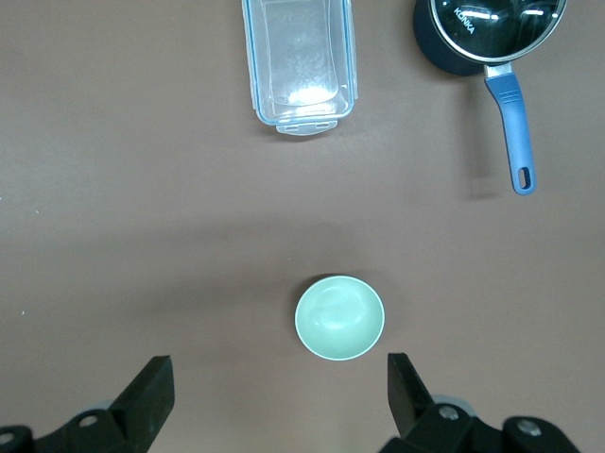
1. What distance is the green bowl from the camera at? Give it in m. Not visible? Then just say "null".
Roughly 0.595 meters
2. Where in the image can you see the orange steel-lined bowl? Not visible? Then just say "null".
null
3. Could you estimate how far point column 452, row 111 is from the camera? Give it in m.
Roughly 0.552 meters
